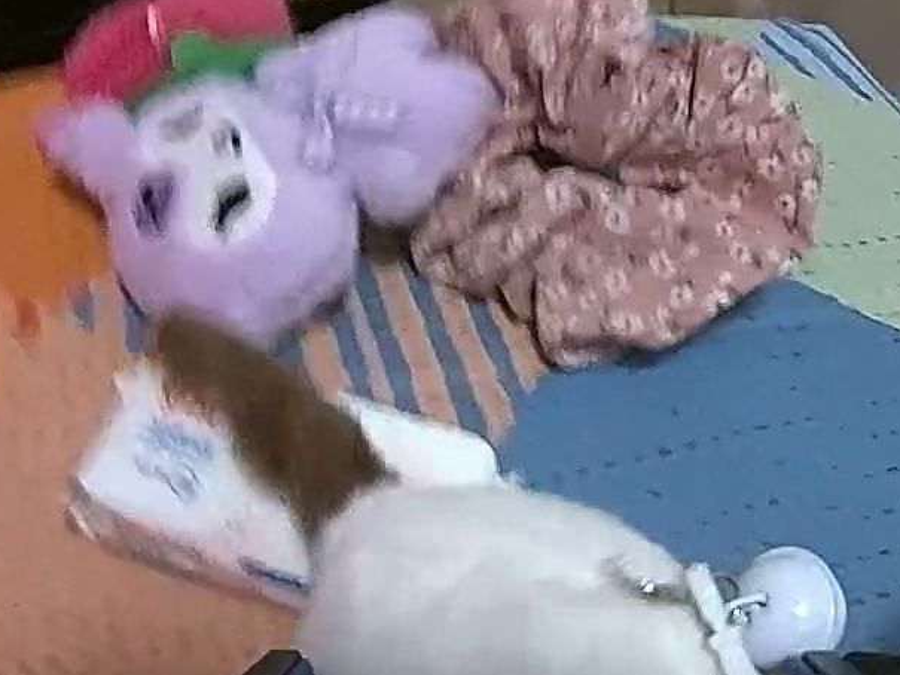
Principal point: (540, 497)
**camera frame is x forward, y right, z down. where is the purple plush, in centimetres?**
(24.3, -6.9, -4.9)

